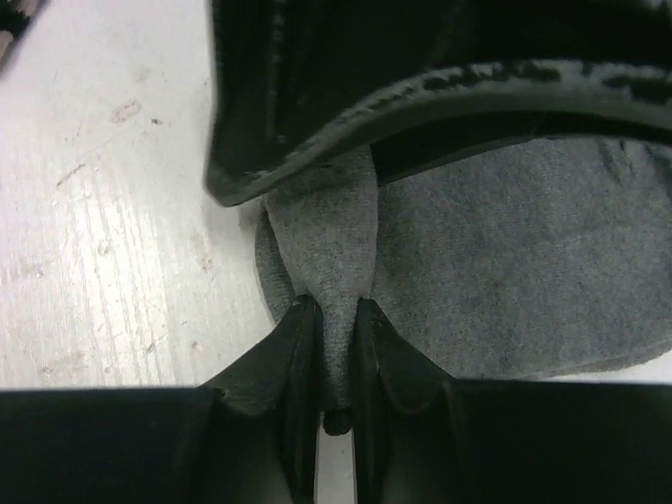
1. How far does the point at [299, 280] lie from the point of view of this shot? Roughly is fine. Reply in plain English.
Somewhere near 140 millimetres.
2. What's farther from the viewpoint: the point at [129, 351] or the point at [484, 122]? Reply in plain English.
The point at [129, 351], I'd say.
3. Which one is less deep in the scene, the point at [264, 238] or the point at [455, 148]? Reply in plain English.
The point at [455, 148] is nearer the lens.
